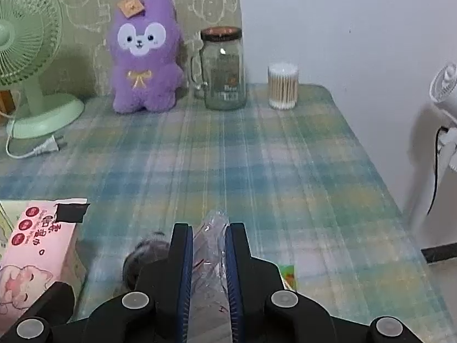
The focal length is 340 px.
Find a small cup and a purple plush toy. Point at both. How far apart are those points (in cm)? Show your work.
Small cup: at (281, 74), depth ≈ 57.1 cm
Purple plush toy: at (144, 42), depth ≈ 58.5 cm
Gap across the image ≈ 25.1 cm
Depth gap = 58.5 − 57.1 = 1.4 cm
Total distance = √(gap across the image² + depth gap²) = √(25.1² + 1.4²) = 25.1 cm
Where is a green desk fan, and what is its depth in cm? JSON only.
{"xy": [4, 19], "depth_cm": 44.1}
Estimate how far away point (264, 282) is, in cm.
8.5
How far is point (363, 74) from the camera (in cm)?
68.4
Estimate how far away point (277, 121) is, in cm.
55.8
